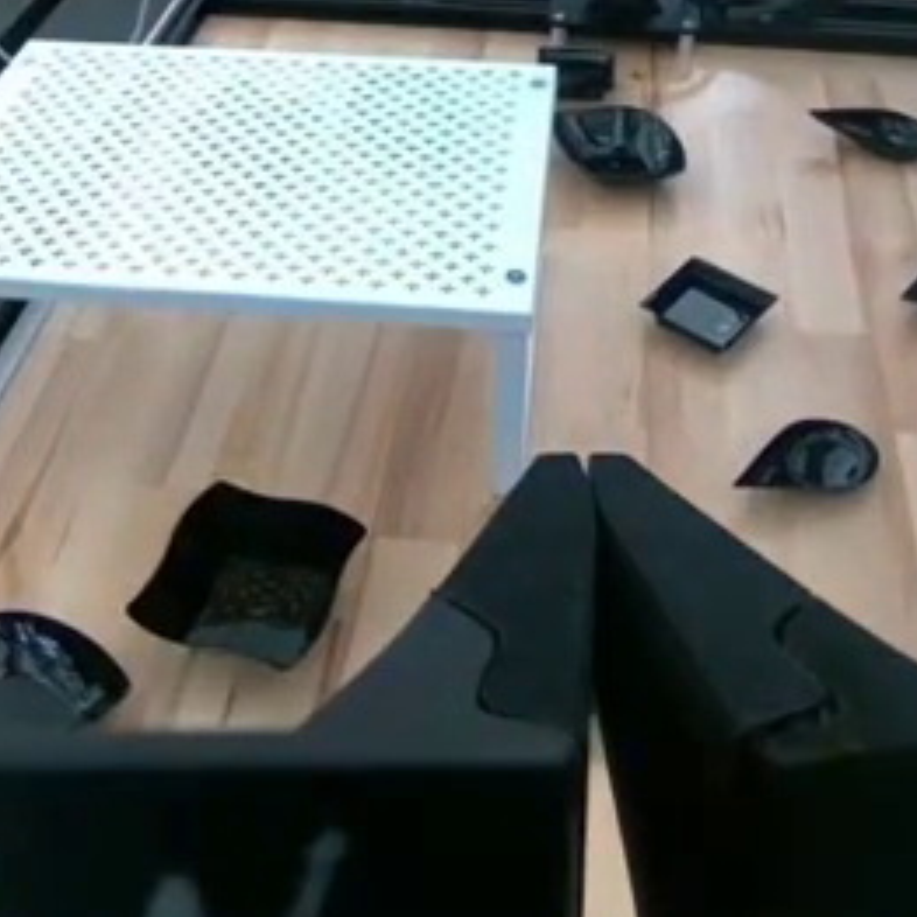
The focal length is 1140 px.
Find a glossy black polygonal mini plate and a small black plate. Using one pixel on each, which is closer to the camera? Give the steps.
Glossy black polygonal mini plate: at (15, 673), depth ≈ 48.6 cm
Small black plate: at (708, 306), depth ≈ 70.0 cm
Comparison: 48.6 < 70.0
Closer to the camera: glossy black polygonal mini plate
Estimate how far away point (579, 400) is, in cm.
65.3
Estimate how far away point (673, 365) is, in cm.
67.6
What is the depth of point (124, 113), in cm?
62.7
